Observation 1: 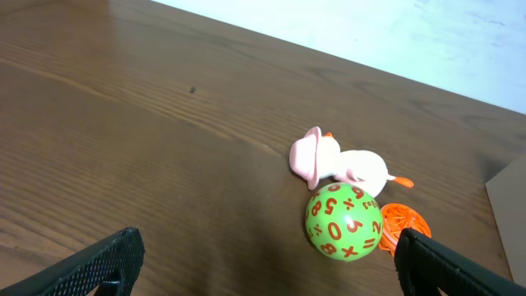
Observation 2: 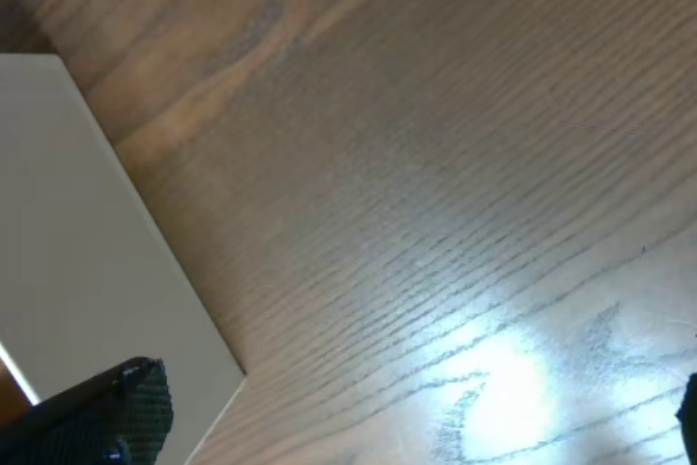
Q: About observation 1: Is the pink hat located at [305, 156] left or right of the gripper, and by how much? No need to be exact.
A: 43 mm to the right.
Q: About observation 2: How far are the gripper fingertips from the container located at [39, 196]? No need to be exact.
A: About 190 mm straight-line.
